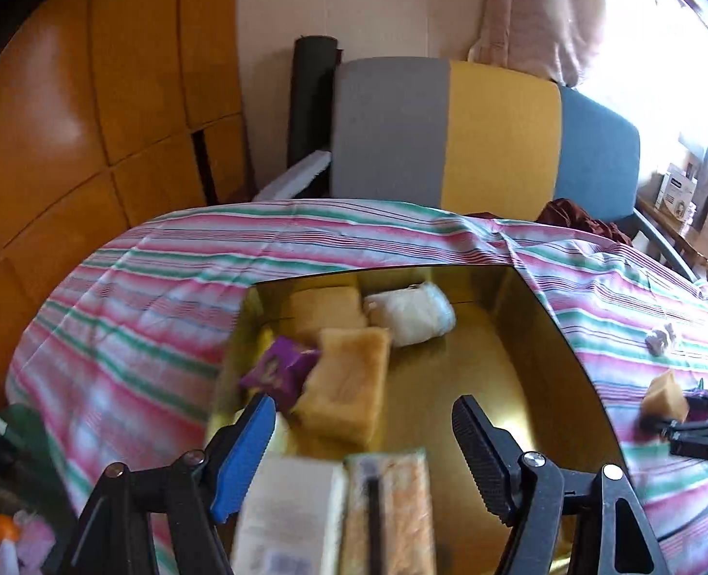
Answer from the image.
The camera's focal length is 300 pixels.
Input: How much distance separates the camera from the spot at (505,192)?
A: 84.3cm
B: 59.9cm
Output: A
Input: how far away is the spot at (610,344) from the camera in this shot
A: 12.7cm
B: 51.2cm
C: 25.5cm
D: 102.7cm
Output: C
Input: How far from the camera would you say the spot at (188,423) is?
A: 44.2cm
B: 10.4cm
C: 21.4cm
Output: C
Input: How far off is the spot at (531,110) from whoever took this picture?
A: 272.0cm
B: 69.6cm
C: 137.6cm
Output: B
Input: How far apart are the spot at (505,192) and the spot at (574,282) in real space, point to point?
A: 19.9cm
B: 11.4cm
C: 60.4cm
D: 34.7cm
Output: C
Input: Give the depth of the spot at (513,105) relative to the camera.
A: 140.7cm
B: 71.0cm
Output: B
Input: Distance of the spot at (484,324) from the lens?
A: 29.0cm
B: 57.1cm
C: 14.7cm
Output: A
